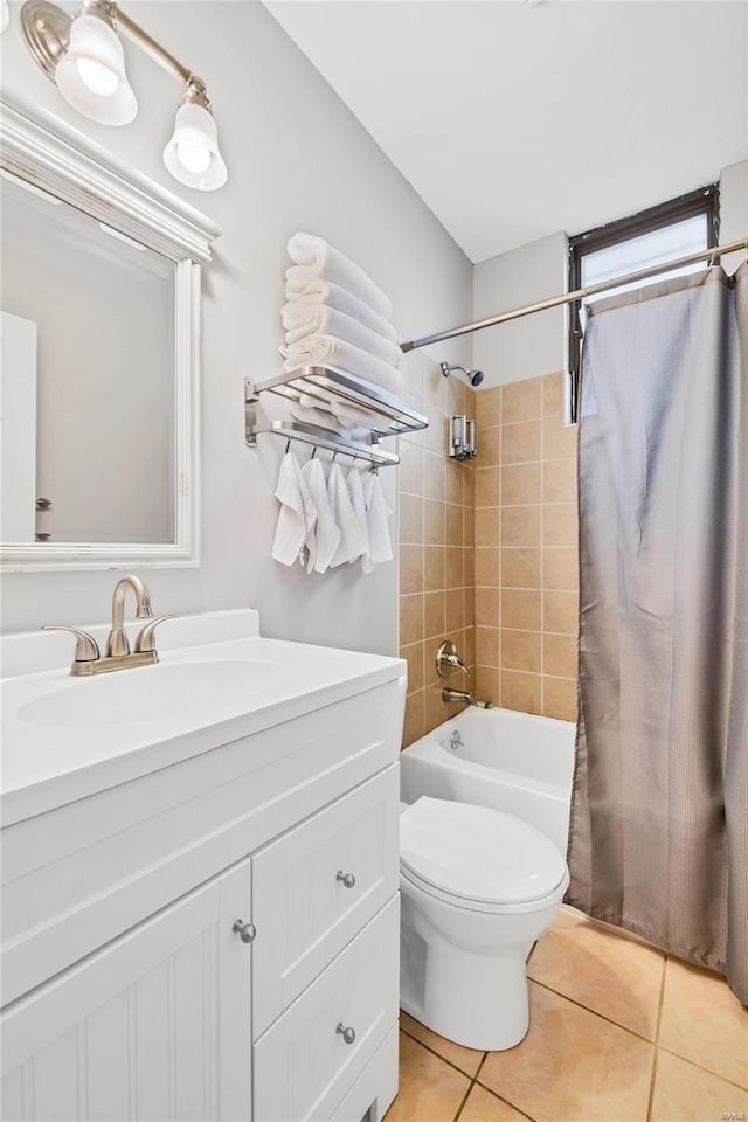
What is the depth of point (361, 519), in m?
1.509
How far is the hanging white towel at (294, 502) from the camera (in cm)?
131.0
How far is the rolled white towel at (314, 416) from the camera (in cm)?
136.8
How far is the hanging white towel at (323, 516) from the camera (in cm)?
137.8
